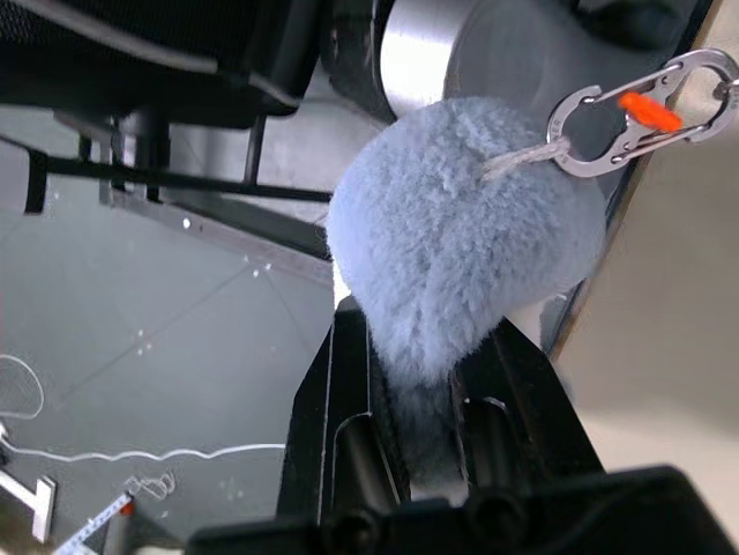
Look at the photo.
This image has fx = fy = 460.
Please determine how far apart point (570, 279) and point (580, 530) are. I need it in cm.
4
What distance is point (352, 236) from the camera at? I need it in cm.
8
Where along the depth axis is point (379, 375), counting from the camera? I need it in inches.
3
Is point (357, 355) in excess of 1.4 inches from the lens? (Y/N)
Y
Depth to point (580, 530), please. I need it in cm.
5
